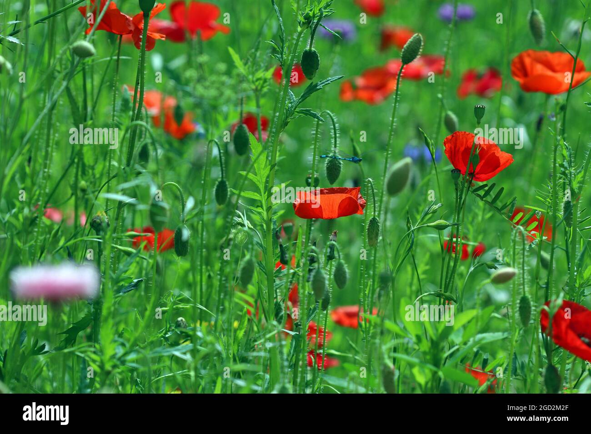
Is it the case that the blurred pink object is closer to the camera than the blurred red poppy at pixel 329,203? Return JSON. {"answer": true}
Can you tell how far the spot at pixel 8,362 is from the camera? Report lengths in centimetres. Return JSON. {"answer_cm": 80.0}
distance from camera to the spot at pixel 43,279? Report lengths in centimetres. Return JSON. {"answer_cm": 71.6}
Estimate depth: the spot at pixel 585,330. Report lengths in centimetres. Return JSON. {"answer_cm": 81.5}
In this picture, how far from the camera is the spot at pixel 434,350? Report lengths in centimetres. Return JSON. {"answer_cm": 76.3}
